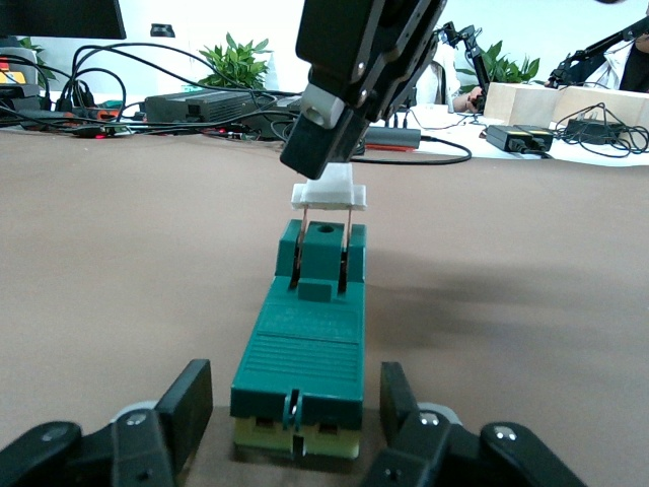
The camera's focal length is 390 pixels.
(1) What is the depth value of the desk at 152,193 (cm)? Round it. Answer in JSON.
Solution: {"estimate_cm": 39}
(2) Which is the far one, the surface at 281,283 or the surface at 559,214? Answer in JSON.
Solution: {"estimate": "surface at 559,214"}
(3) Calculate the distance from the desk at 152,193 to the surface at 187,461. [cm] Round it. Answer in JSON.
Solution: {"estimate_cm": 31}
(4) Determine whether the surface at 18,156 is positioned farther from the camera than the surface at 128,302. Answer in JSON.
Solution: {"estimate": true}
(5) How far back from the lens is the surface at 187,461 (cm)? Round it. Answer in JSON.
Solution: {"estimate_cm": 13}
